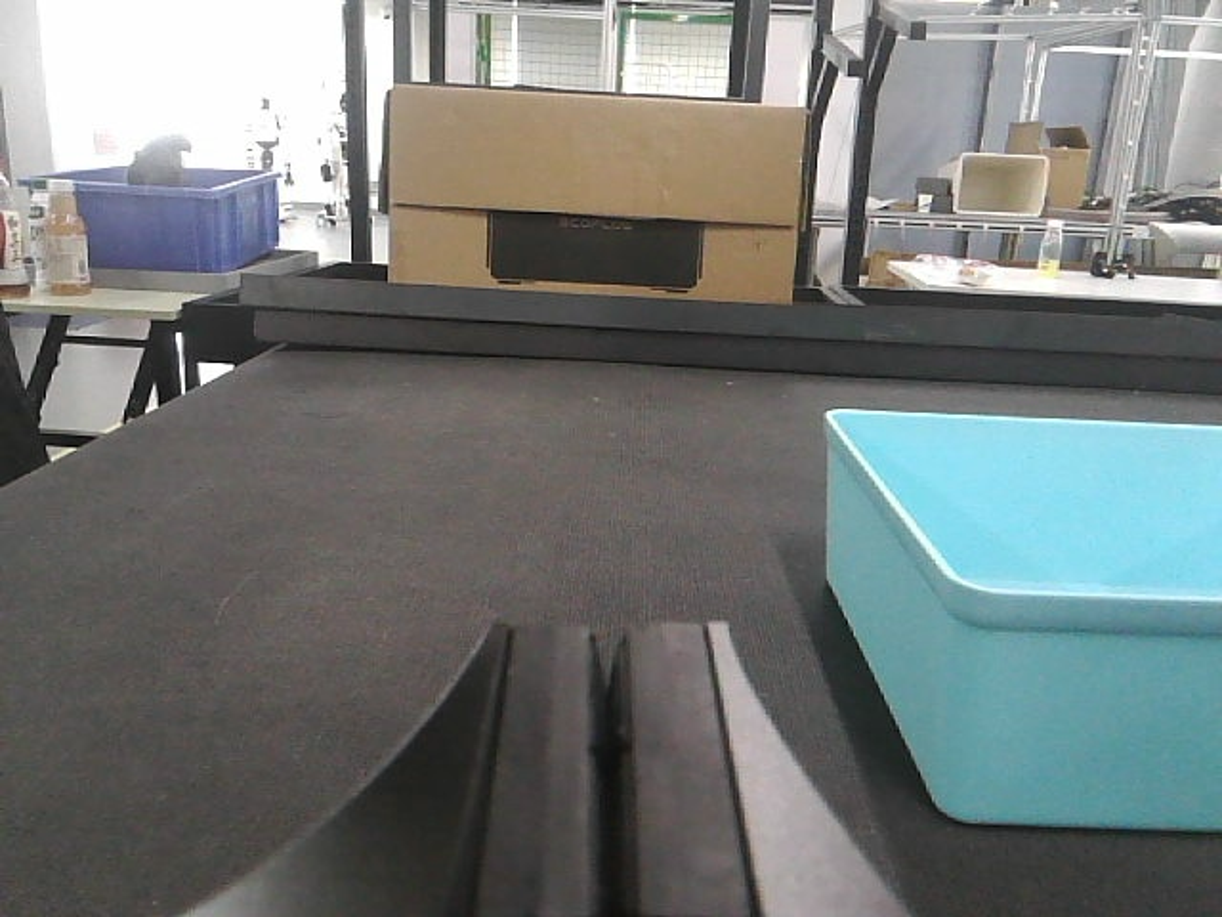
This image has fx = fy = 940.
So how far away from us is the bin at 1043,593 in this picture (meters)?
0.320 m
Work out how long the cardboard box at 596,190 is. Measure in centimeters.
46.9 cm
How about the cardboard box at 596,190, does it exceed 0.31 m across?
No
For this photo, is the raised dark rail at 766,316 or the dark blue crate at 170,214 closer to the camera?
The raised dark rail
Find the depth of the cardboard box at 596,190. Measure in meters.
1.074 m
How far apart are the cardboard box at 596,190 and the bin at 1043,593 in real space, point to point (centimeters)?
83.1 cm
